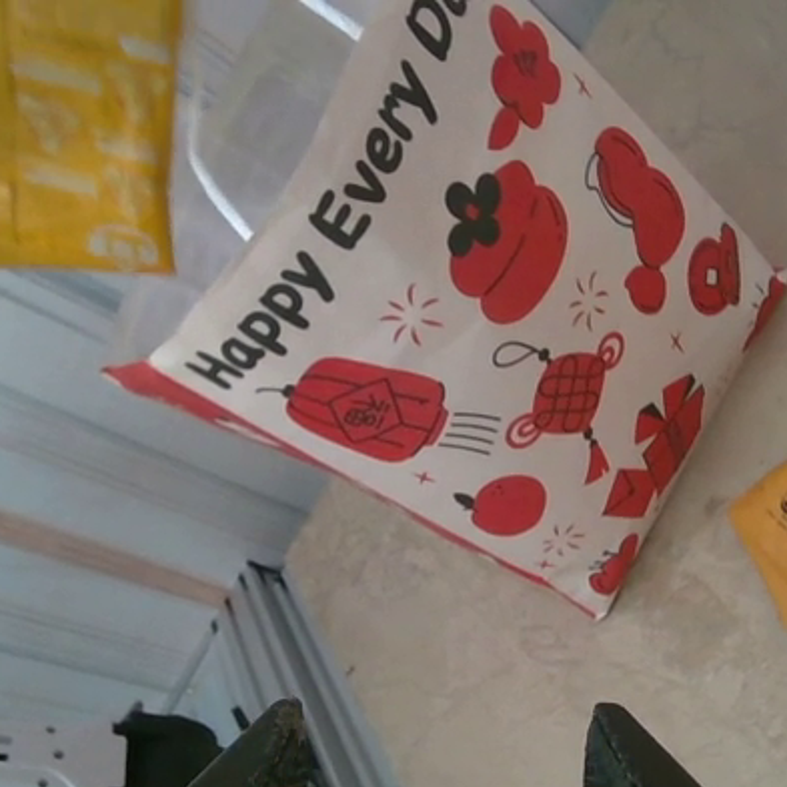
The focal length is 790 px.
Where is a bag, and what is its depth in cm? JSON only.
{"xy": [493, 311], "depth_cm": 29.2}
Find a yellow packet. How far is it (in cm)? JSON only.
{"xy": [31, 161], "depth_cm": 27.0}
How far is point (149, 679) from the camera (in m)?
0.822
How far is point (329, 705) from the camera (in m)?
0.597
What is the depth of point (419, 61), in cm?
25.4
